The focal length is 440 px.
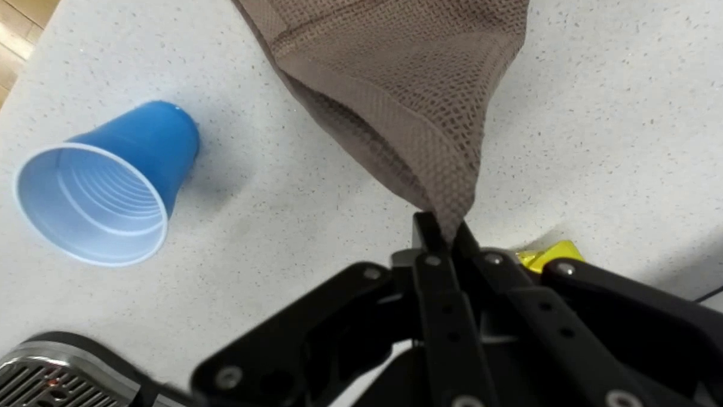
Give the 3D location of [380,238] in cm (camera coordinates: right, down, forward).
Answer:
(1.9, 3.5, 43.9)

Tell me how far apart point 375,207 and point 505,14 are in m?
0.199

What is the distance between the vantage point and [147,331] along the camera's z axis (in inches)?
20.51

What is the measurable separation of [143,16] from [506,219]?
0.356m

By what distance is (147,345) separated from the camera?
53.6 cm

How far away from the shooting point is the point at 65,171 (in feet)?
0.970

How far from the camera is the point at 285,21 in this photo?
1.016 ft

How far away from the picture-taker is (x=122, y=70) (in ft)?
1.122

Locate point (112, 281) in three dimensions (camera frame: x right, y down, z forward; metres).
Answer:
(-0.271, 0.084, 0.475)

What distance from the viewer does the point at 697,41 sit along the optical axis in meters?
0.326

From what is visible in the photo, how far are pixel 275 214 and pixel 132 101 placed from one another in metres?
0.156

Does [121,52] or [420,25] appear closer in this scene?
[420,25]

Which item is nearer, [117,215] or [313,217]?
[117,215]

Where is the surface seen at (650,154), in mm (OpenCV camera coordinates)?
(253, -43, 382)

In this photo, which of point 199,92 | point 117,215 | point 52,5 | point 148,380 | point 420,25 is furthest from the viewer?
point 52,5

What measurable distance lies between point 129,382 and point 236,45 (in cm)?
43.9

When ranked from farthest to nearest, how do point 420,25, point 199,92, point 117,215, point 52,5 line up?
1. point 52,5
2. point 199,92
3. point 117,215
4. point 420,25

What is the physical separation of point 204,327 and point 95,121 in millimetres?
265

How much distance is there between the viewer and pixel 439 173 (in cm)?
15.6

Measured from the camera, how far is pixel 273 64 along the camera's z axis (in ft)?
1.082

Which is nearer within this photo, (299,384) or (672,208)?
(299,384)

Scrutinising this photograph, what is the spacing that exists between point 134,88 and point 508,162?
321mm

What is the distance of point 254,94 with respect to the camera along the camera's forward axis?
0.352 m
